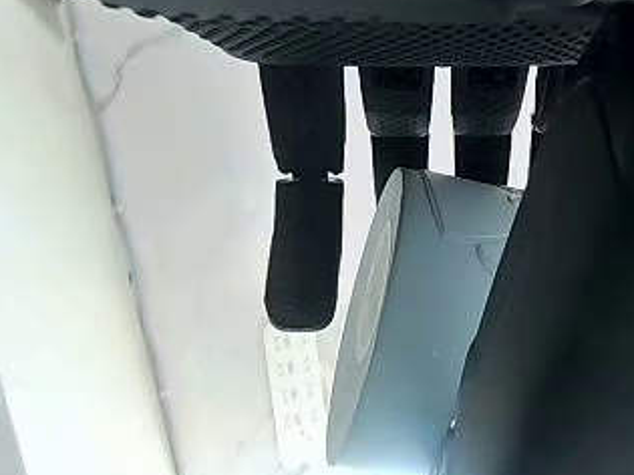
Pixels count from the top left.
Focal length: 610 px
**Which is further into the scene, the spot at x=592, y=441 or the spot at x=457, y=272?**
The spot at x=457, y=272 is further.

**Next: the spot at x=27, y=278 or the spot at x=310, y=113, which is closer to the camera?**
Going with the spot at x=310, y=113.

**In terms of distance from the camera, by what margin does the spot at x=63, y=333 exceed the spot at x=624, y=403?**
That's about 39.9 cm.

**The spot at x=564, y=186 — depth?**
I'd estimate 6.6 cm.

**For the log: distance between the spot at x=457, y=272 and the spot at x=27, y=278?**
I'd say 35.6 cm.

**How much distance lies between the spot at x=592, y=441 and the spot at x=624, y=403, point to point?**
Roughly 0.7 cm in a straight line.

